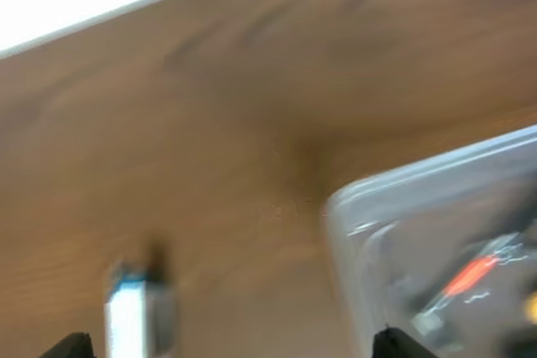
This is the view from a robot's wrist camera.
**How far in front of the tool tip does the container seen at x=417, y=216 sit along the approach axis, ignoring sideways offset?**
25.0 centimetres

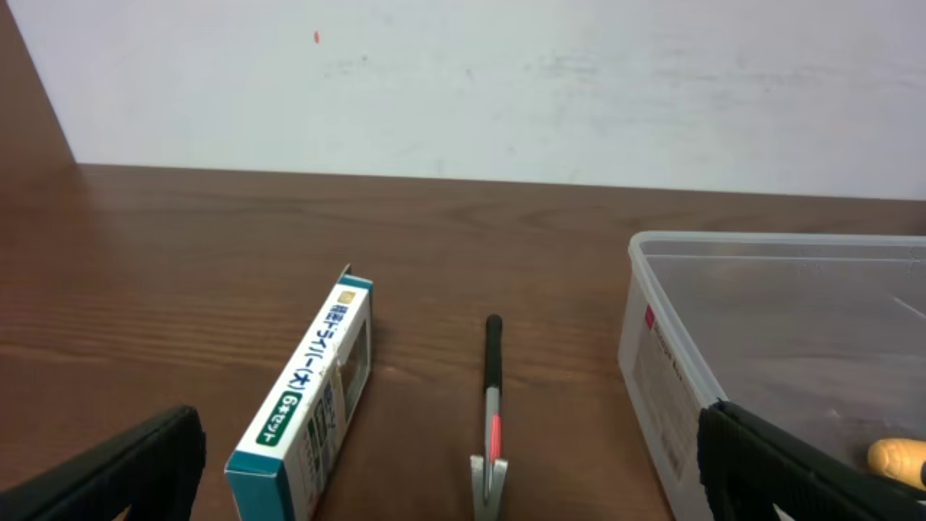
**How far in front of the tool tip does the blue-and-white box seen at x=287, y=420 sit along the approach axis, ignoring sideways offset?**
8.1 centimetres

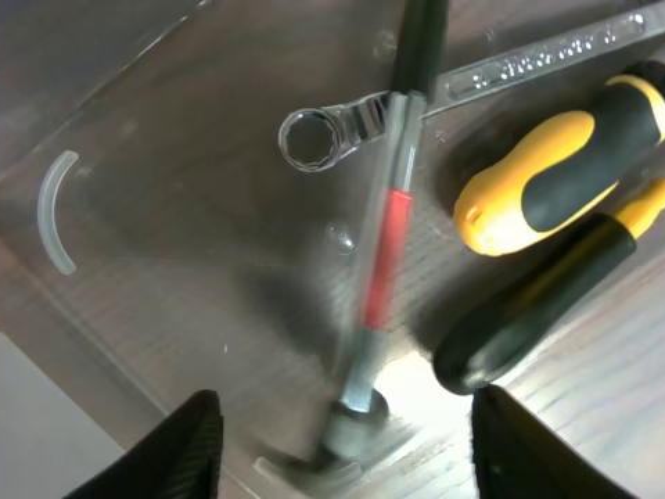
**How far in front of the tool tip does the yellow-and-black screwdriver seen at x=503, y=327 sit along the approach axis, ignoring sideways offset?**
4.5 centimetres

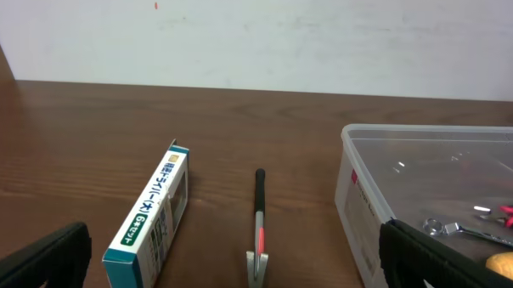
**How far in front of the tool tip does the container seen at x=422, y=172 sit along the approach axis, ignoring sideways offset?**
20.3 centimetres

